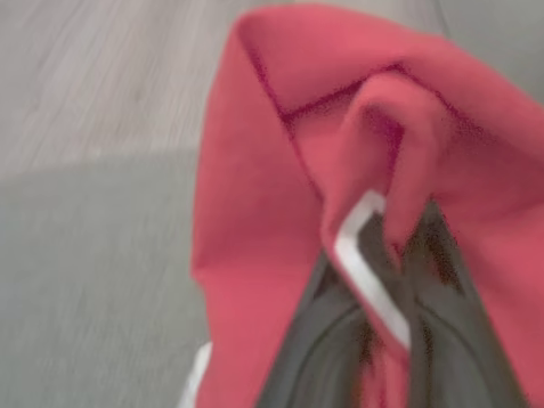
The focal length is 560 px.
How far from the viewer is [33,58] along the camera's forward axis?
1.135 m

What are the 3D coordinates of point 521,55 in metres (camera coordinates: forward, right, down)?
(0.500, 0.240, -0.144)

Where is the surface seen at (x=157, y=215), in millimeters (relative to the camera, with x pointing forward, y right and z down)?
(291, -54, 6)

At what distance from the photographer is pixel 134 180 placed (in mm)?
319

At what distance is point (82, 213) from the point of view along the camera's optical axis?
306 mm

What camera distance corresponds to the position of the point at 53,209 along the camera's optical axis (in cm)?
31.5

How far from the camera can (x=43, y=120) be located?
1.001 m

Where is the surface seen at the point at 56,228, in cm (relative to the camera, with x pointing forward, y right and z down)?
(30.3, -10.4, 1.2)

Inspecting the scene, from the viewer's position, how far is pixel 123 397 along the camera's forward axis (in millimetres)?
222

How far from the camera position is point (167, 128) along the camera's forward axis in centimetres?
93.6

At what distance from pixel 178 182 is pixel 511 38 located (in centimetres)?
38.9

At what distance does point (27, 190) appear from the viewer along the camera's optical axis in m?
0.334

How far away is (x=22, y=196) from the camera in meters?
0.330
